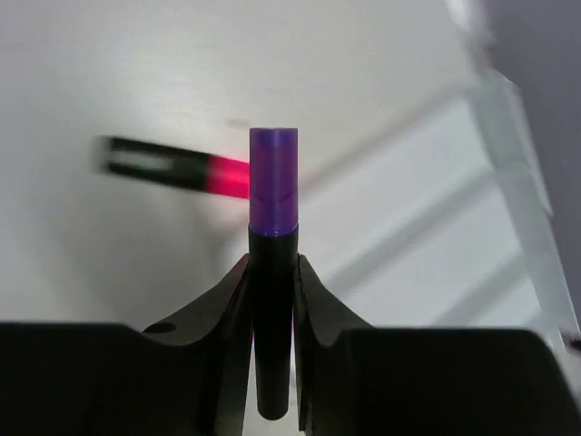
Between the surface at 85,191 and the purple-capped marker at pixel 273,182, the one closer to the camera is the purple-capped marker at pixel 273,182.
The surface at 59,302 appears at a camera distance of 9.3 in.
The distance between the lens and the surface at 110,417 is 1.3 in.
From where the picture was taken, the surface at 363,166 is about 11.7 in away.
